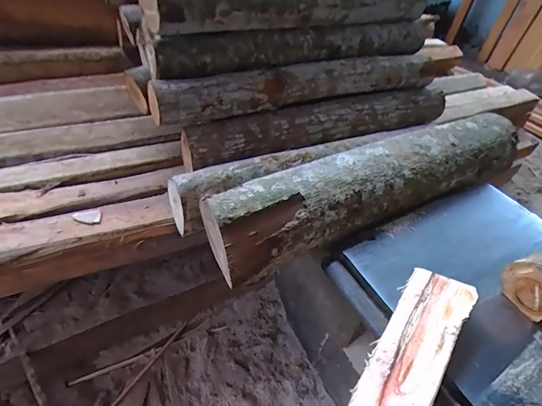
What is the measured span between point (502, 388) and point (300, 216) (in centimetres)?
52.4

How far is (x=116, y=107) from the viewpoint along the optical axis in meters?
1.32

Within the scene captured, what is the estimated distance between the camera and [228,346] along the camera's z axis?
54.27 inches

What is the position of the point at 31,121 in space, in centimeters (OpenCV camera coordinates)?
(-91.0, -30.9, 125.9)

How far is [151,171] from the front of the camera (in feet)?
3.90

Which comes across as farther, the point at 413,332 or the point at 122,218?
the point at 122,218

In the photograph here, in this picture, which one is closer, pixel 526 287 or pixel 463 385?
pixel 463 385

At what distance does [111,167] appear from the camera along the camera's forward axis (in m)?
1.16

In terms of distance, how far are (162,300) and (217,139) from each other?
0.61 m

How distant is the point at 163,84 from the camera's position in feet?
3.14

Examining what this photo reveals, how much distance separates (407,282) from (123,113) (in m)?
1.20

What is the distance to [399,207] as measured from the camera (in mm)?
972

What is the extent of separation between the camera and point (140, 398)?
123.7 cm

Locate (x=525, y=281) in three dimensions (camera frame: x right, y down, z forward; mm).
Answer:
(569, 175, 741)

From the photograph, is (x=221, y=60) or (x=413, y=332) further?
(x=221, y=60)

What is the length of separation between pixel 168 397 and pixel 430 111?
1.56 m

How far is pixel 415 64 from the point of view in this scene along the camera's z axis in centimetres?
132.4

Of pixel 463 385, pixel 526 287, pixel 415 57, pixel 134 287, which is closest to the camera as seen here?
pixel 463 385

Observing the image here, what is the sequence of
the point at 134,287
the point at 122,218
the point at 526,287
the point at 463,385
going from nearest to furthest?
the point at 463,385 → the point at 526,287 → the point at 122,218 → the point at 134,287

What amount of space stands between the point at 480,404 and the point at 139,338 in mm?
1113

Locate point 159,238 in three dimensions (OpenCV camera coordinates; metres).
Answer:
(-0.337, 0.107, 1.001)

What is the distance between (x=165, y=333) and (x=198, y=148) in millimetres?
778

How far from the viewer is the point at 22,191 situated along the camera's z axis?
1025 mm
